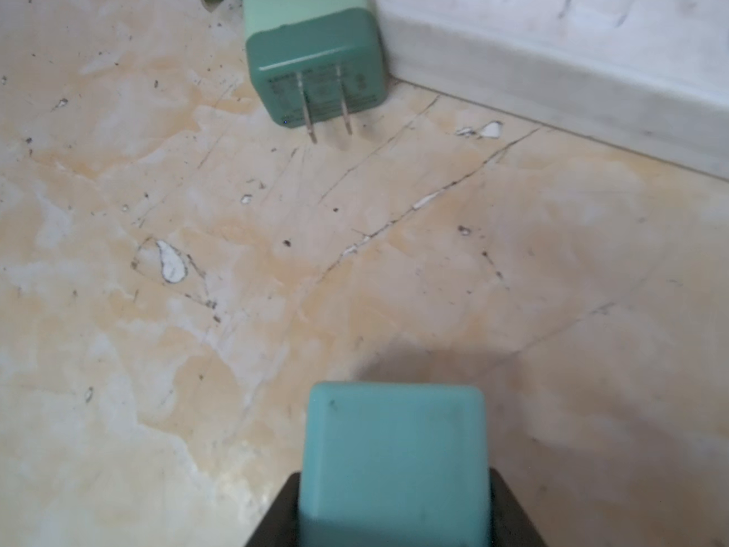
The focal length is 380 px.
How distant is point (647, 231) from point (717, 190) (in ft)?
0.083

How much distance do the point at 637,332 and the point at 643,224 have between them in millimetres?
32

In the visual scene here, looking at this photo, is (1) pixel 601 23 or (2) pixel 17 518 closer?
(1) pixel 601 23

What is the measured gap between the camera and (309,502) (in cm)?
7.8

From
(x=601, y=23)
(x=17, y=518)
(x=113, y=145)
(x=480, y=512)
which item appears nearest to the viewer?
(x=480, y=512)

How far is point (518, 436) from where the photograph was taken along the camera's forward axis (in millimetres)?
105

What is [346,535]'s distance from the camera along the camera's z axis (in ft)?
0.244

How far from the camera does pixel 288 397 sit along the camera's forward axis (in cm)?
11.7

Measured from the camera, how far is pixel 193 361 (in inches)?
4.92

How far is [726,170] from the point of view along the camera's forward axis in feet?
0.349

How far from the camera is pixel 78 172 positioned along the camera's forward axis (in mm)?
150

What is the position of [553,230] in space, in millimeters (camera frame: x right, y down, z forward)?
(61, -13, 117)

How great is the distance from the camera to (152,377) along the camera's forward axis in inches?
4.95

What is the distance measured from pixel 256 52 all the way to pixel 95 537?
0.146 meters

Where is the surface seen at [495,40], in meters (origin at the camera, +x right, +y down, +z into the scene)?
(0.037, -0.060, 0.103)

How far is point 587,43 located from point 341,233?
86mm

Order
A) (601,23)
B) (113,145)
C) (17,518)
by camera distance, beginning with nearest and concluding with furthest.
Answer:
(601,23), (17,518), (113,145)

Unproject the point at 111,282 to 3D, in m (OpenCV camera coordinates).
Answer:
(-0.088, 0.003, 0.137)

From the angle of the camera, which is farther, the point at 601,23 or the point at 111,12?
the point at 111,12

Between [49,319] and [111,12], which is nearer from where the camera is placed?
[49,319]

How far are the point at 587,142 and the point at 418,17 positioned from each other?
6.6 centimetres

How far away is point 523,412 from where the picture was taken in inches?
4.17
